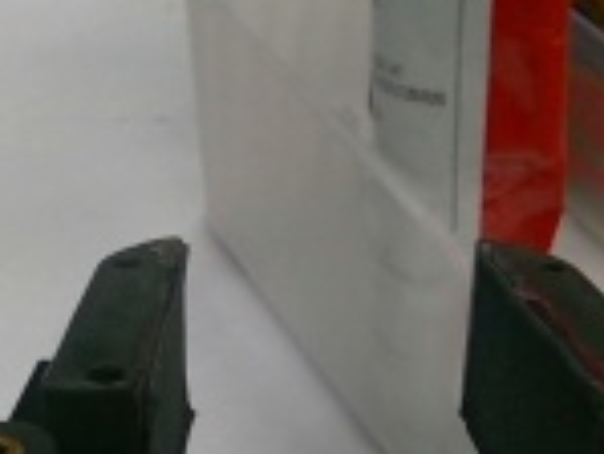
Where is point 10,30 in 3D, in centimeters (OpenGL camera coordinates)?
(-11.4, 7.6, -33.9)

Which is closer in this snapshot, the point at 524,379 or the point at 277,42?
the point at 524,379

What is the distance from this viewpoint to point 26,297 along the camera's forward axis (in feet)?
0.830

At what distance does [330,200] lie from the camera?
0.194 meters

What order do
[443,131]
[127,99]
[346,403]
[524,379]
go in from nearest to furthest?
1. [524,379]
2. [443,131]
3. [346,403]
4. [127,99]

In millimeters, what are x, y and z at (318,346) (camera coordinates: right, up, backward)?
(4, -32, -237)

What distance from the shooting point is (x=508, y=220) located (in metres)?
0.180

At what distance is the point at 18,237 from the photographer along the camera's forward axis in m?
0.268

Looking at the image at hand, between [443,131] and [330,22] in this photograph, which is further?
[330,22]

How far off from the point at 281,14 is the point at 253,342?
0.311 ft

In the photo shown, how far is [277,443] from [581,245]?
124 millimetres

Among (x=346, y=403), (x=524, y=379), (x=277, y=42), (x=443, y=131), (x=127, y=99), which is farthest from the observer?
(x=127, y=99)

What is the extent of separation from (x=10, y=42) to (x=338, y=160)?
201 millimetres

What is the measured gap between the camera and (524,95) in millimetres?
165

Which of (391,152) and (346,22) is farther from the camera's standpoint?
(346,22)

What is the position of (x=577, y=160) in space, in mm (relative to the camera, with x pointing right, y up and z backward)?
(86, 21, -283)

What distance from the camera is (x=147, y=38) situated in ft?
1.130

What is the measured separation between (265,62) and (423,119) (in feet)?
0.145

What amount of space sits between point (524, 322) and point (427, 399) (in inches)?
4.46

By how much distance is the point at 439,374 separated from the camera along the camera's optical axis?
19.1 centimetres

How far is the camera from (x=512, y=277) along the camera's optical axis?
0.095m

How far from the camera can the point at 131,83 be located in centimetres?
32.4

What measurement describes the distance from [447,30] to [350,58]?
0.438 ft
